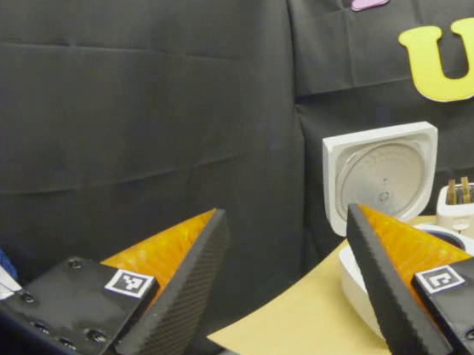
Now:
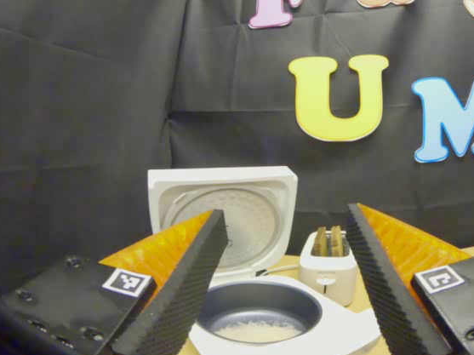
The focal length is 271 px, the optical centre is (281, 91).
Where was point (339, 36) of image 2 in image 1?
[437, 5]
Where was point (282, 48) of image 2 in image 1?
[389, 23]
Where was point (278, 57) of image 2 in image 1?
[387, 32]
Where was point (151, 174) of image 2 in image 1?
[326, 140]
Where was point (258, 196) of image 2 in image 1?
[409, 149]
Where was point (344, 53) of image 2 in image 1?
[444, 19]
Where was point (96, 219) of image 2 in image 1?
[243, 203]
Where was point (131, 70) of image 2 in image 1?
[256, 65]
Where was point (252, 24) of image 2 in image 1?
[354, 6]
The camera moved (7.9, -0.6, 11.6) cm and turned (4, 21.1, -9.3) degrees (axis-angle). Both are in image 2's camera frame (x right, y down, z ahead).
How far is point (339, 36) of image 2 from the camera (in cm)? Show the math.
Same point in image 1: (437, 5)
Lens distortion: too large to triangulate
Depth by eye ≈ 96.3 cm
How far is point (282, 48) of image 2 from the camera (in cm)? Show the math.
Same point in image 1: (389, 23)
Lens distortion: too large to triangulate
Depth by eye ≈ 103.3 cm
